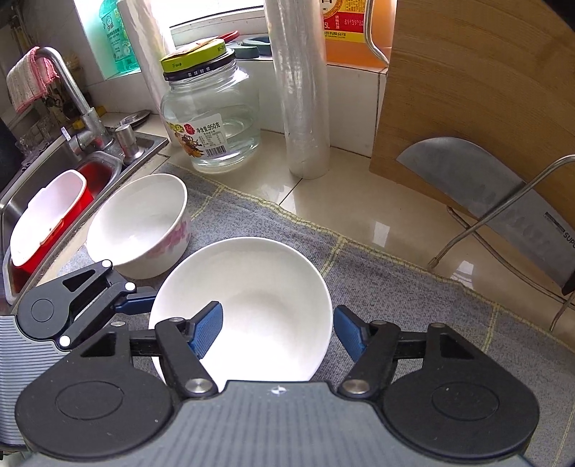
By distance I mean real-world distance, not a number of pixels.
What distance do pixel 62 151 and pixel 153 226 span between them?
0.723 m

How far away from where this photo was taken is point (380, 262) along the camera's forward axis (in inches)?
8.26

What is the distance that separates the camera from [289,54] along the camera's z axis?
0.582ft

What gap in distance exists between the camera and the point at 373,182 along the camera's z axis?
26.8cm

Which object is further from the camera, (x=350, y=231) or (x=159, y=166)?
(x=159, y=166)

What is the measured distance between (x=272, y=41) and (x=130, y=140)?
11.82 inches

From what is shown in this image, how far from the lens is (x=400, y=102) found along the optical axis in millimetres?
152

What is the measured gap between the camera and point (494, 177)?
0.423ft

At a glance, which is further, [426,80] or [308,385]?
[426,80]

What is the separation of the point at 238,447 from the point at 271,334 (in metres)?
0.149

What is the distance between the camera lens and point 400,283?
0.195 m

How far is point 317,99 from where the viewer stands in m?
0.211

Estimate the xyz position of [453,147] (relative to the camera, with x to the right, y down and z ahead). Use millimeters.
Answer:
(115, -65, 140)

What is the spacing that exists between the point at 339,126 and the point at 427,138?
0.150 meters

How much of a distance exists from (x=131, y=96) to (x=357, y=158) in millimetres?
526

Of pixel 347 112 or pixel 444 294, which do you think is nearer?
pixel 444 294

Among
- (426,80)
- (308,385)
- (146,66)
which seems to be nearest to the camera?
(308,385)

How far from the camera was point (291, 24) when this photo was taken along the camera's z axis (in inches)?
6.07

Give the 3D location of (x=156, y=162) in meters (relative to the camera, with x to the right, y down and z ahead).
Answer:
(-0.181, -0.125, 0.356)

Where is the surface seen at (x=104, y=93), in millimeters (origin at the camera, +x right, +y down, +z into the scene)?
(-484, -423, 535)

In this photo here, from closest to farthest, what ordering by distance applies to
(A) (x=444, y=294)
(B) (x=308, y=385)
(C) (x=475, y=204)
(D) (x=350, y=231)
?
(B) (x=308, y=385) < (C) (x=475, y=204) < (A) (x=444, y=294) < (D) (x=350, y=231)

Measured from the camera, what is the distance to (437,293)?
18.4cm

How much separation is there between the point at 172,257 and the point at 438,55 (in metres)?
0.257
